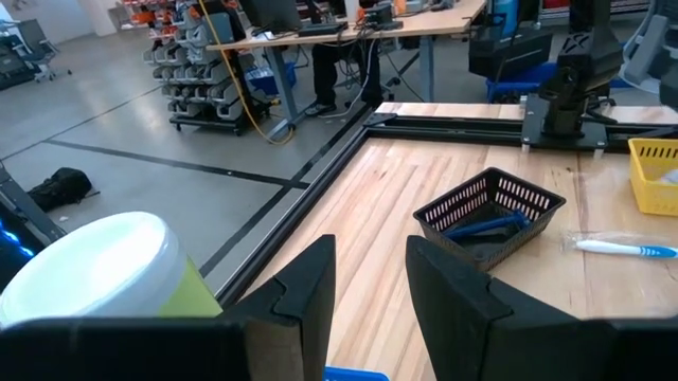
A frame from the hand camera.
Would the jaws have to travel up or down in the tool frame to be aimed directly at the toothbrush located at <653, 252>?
Down.

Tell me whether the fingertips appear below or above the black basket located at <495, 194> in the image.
Below.

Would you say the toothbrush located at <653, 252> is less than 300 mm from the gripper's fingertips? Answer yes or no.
No.

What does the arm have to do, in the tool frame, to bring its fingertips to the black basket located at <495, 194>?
Right by 214 mm, down by 116 mm, forward by 376 mm.

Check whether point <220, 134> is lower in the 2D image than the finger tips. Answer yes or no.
No.

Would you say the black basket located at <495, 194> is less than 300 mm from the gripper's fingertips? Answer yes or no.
No.

